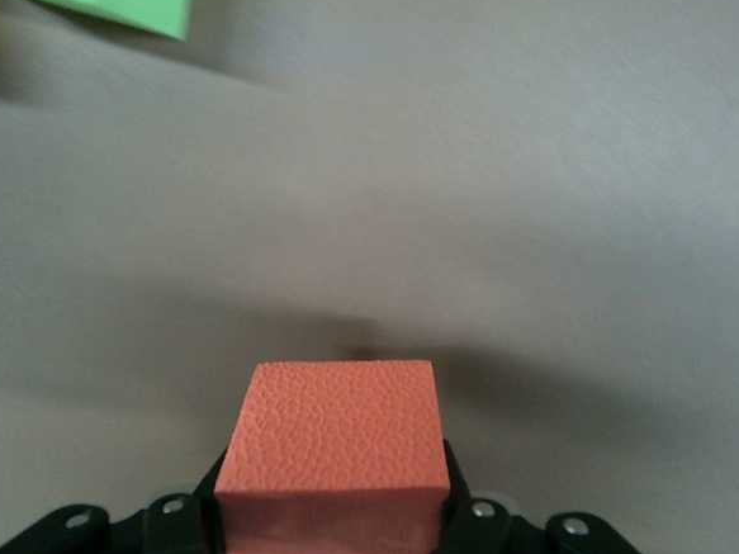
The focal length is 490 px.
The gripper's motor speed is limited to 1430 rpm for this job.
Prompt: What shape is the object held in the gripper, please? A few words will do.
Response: A cube-like block

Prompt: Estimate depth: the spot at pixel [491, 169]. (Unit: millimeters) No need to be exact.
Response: 190

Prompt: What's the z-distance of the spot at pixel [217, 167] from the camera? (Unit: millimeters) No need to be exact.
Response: 191

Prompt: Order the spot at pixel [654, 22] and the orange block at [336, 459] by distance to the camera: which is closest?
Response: orange block at [336, 459]

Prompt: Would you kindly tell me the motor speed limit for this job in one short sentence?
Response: The motor speed limit is 1430 rpm.

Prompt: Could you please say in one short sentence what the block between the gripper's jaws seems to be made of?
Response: It seems to be made of textured foam.

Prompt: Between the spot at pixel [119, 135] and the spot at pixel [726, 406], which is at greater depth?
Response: spot at pixel [726, 406]

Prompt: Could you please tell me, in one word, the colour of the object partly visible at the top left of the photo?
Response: Green

